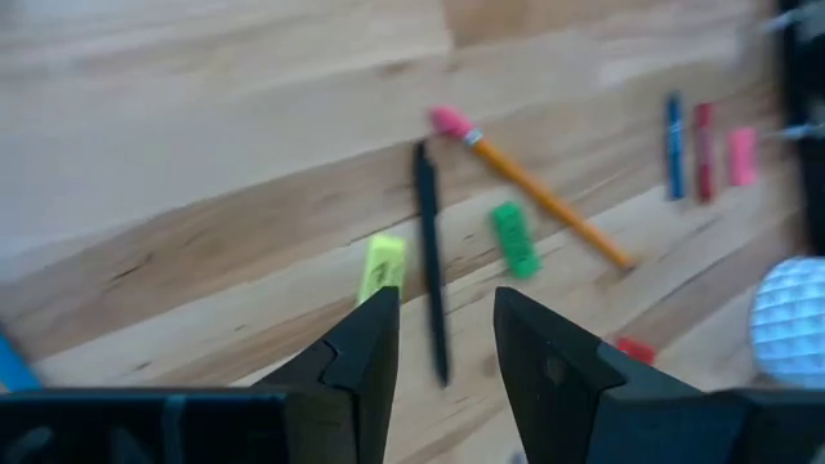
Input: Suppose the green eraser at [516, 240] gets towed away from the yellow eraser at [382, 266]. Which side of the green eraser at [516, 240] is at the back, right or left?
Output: Left.
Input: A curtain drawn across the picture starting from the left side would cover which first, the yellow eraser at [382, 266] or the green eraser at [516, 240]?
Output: The yellow eraser.
